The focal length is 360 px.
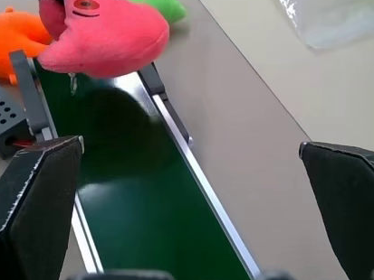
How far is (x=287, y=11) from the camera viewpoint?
435mm

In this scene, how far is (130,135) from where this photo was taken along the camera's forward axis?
0.846ft

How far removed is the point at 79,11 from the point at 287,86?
0.23 m

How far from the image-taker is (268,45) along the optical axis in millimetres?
406

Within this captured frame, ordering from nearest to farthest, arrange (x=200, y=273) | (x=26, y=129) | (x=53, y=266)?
(x=53, y=266)
(x=200, y=273)
(x=26, y=129)

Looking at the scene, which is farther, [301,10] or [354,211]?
[301,10]

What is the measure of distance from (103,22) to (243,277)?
0.17 meters

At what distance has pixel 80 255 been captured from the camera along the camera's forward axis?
0.27 meters

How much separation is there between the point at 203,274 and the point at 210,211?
0.127 feet

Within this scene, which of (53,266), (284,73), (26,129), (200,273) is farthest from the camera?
(284,73)

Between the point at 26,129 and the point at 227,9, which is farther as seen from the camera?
the point at 227,9

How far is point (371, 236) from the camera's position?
2.91 inches

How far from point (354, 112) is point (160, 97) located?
0.20 meters

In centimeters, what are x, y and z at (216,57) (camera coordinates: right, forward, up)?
(3.1, 39.0, 8.9)

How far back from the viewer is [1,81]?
0.34 metres

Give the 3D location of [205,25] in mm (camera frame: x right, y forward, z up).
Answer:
(21, 420, 134)

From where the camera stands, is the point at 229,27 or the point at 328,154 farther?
the point at 229,27

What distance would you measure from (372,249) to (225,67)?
0.33m

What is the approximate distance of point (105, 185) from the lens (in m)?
0.23

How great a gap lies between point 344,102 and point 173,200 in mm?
226

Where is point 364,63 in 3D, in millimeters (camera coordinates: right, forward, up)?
(192, 398, 83)

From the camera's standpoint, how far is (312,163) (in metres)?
0.10

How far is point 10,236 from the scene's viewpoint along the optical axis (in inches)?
2.25
